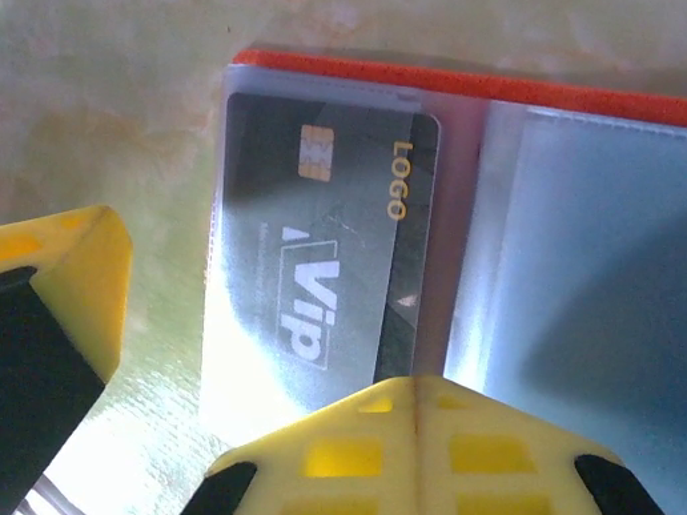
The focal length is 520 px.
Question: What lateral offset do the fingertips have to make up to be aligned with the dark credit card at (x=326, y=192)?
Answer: 0.019 meters left

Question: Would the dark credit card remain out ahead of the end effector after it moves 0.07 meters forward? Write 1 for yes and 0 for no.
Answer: 0

